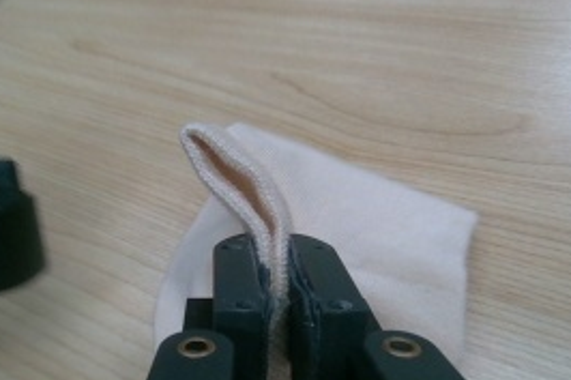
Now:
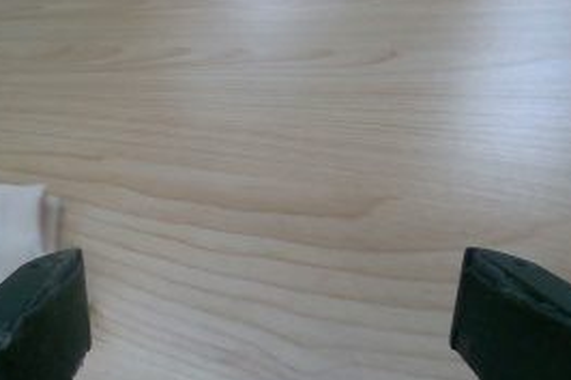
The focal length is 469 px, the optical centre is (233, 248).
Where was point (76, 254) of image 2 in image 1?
on the gripper
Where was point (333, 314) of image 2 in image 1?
out of view
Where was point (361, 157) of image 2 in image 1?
out of view
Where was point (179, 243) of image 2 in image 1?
out of view
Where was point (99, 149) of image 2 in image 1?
out of view
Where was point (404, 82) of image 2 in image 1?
out of view
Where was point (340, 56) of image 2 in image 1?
out of view
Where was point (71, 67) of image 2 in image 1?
[568, 181]
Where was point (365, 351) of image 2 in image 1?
out of view
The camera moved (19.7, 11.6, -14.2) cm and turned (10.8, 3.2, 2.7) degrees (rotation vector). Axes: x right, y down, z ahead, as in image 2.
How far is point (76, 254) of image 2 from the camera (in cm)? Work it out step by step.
Match in image 1: it moves with the camera, so can't triangulate
Estimated depth ≈ 9.5 cm
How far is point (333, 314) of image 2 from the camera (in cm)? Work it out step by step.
Match in image 1: out of view, so can't triangulate
Estimated depth ≈ 14.8 cm
